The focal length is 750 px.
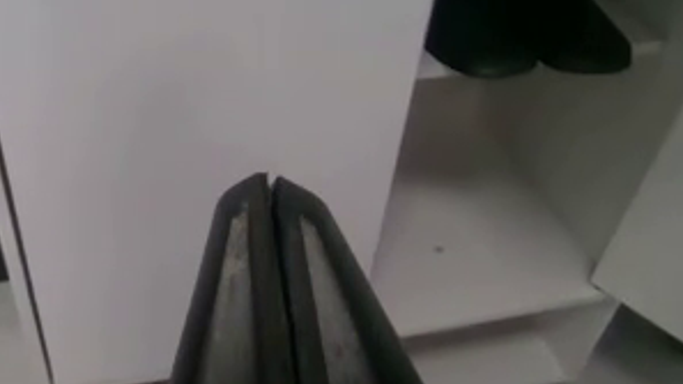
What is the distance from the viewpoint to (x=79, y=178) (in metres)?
0.52

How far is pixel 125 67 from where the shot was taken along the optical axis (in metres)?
0.47

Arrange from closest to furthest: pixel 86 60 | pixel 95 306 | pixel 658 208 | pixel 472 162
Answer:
pixel 86 60 < pixel 95 306 < pixel 658 208 < pixel 472 162

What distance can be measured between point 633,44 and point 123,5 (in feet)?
1.51

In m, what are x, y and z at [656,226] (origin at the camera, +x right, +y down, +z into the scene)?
(0.285, 0.034, 0.748)

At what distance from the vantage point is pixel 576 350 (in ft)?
2.88

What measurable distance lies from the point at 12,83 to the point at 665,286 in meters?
0.62

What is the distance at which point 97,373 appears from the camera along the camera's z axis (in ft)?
2.12

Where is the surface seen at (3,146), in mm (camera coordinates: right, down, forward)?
(-226, -32, 474)

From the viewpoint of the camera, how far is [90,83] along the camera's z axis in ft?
1.54

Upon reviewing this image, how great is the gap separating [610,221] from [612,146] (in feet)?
0.25

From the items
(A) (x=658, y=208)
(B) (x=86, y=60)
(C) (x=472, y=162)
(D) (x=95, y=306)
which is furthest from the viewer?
(C) (x=472, y=162)

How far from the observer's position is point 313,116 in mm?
546

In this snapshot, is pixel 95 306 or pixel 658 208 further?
pixel 658 208

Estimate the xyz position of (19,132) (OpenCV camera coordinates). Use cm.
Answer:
(-21.3, -4.1, 47.3)

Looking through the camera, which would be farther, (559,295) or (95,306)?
(559,295)

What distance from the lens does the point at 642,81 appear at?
740 mm

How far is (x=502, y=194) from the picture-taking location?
894 millimetres

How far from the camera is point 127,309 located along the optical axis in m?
0.61

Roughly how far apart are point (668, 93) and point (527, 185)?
22.0 centimetres

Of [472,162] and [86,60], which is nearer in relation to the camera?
[86,60]

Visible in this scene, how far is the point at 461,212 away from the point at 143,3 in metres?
0.51

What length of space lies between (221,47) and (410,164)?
1.485 ft
